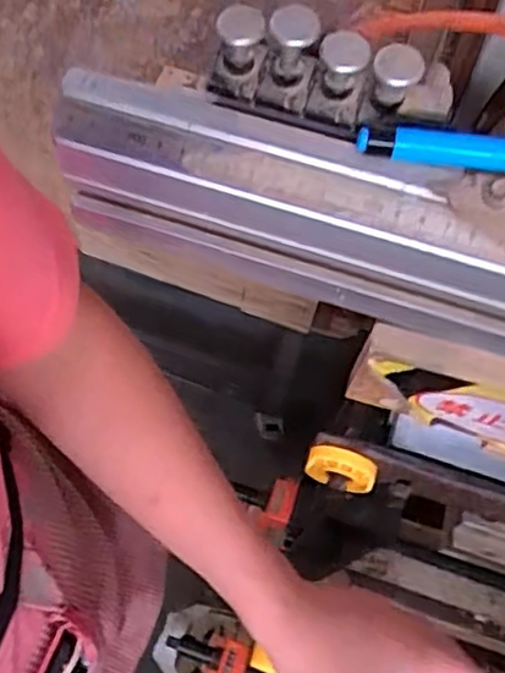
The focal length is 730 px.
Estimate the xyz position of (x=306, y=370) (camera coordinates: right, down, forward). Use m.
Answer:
(0.093, 0.059, 1.298)

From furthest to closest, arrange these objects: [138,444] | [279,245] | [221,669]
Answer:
[221,669], [138,444], [279,245]

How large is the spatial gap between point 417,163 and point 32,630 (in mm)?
363

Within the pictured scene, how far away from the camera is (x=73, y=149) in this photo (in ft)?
1.004

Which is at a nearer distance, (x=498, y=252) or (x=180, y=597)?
(x=498, y=252)

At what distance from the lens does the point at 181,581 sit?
1096mm

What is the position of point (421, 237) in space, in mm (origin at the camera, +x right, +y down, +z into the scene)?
(67, -39, 299)

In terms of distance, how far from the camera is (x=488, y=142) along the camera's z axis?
291mm

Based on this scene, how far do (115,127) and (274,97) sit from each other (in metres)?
0.066

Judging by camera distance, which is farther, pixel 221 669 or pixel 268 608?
pixel 221 669

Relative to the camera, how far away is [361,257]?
0.318 m

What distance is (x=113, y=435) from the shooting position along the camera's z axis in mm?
419

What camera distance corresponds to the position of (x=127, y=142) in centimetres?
30.1

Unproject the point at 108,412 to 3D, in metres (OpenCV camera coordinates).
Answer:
(-0.083, 0.044, 0.415)

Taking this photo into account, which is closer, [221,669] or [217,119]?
[217,119]

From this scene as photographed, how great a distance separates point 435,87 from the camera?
0.315 m

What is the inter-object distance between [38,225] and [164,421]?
13.9 centimetres

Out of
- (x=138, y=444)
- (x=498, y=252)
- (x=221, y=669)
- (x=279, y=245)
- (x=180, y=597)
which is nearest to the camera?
(x=498, y=252)

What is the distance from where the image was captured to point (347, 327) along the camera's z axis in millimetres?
843

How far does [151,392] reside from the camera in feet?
1.386

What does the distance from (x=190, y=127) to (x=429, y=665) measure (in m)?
0.345

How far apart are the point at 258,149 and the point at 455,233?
85mm

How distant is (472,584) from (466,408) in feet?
1.790
